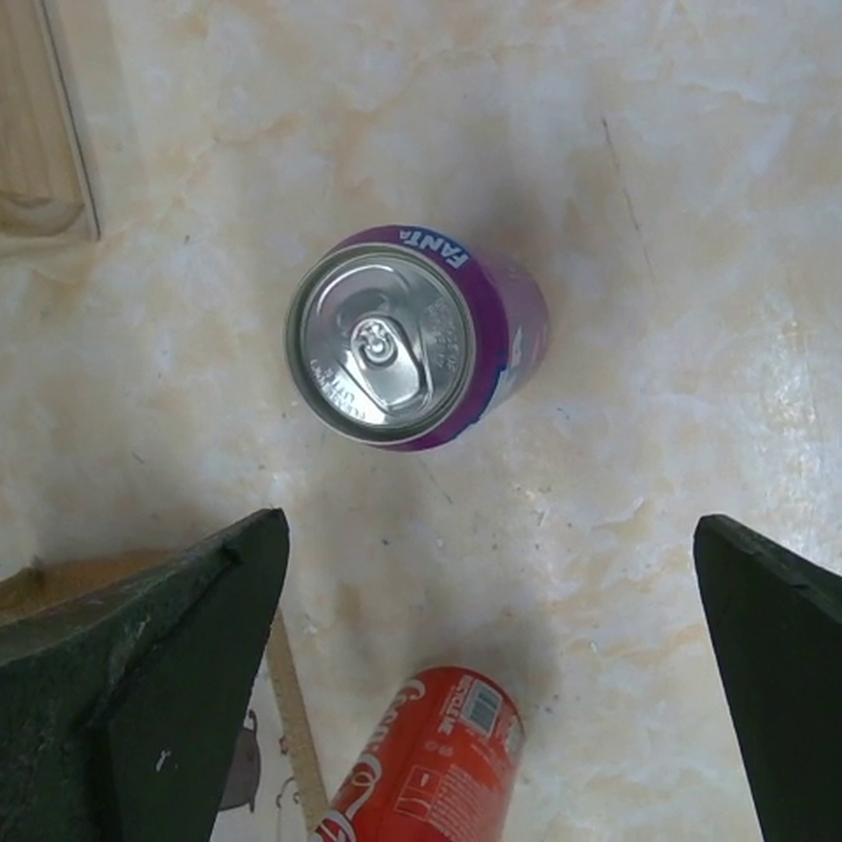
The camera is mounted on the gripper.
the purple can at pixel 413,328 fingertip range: 61 millimetres
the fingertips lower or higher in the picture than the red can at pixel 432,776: Higher
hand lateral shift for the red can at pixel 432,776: Left by 24 millimetres
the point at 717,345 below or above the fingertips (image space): Above
